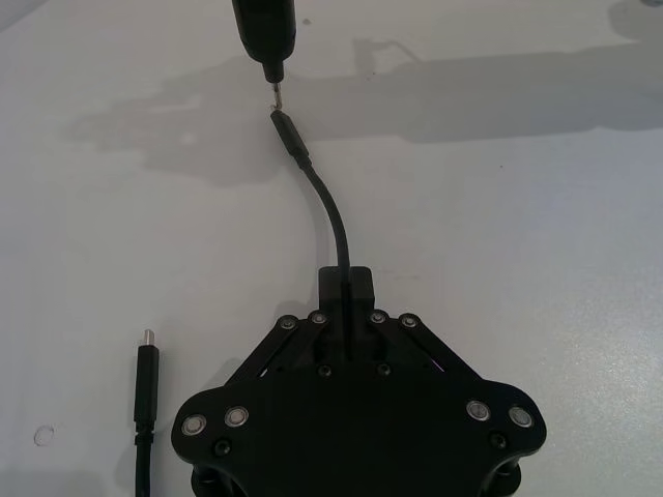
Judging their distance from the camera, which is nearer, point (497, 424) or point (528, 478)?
point (497, 424)

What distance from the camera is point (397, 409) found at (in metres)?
0.101

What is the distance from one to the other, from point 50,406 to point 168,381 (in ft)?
0.186

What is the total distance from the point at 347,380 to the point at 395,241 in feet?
0.354

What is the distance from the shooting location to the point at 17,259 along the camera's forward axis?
222mm

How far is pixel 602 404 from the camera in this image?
165 mm

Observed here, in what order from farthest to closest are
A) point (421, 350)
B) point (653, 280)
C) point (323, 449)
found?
point (653, 280) > point (421, 350) > point (323, 449)

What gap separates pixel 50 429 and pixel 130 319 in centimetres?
5.7

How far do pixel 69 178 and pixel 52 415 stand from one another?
0.435 feet

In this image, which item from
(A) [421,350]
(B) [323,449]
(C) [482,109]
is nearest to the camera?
(B) [323,449]

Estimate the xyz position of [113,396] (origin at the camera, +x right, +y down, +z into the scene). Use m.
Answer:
(-0.101, 0.068, 0.188)

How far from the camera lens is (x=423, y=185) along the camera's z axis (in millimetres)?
217

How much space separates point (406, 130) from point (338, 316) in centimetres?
12.9

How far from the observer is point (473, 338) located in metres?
0.181

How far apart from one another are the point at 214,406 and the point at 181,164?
171 mm

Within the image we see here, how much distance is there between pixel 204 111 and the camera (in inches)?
9.99

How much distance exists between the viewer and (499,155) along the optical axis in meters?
0.222

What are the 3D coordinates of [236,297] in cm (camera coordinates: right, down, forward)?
(-4.7, 2.4, 20.5)

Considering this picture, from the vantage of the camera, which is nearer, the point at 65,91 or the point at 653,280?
the point at 653,280

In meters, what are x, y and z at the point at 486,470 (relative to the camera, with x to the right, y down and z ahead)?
(0.034, 0.047, 0.087)

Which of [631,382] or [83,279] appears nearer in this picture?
[631,382]

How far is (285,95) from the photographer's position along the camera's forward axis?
0.835 ft

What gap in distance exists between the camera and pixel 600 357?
173 mm
